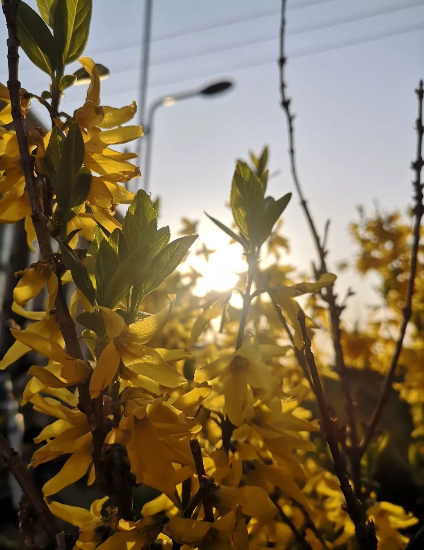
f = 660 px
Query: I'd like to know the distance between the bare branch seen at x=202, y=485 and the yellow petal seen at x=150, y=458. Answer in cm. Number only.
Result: 2.2
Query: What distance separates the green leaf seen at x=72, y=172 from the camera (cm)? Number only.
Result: 21.9
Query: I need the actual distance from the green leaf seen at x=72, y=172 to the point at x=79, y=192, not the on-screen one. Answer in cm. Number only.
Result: 0.8
